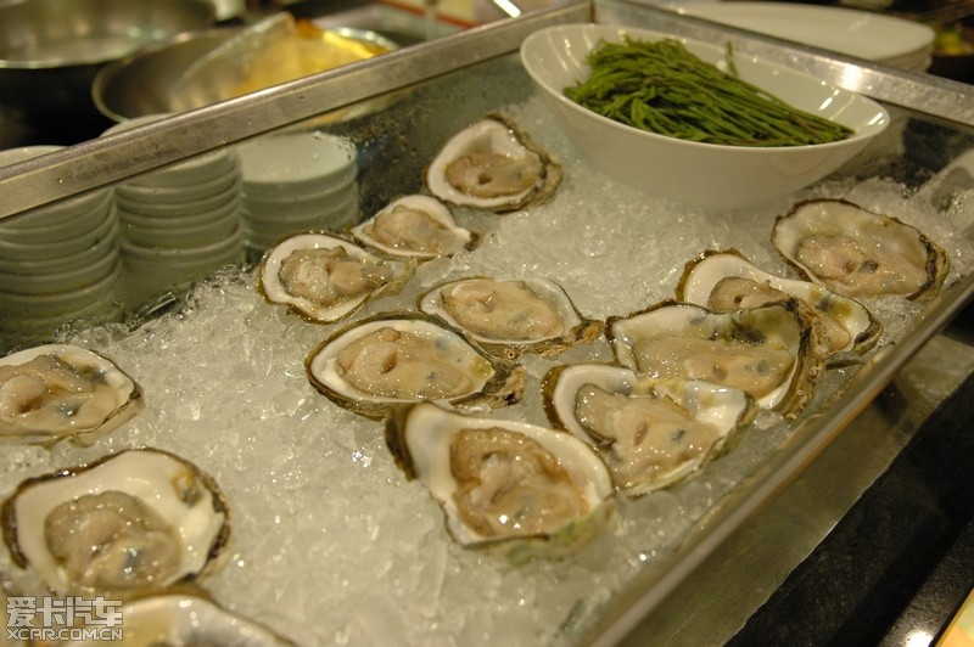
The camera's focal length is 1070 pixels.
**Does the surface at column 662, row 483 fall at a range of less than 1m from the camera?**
Yes.

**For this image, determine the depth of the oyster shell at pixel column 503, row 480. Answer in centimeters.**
54.1cm.

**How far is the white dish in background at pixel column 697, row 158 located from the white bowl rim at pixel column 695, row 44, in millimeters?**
170mm.

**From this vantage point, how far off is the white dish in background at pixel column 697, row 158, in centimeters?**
69.8cm.

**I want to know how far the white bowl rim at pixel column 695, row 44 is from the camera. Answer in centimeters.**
82.6cm.

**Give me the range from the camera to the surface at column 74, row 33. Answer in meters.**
1.179m.

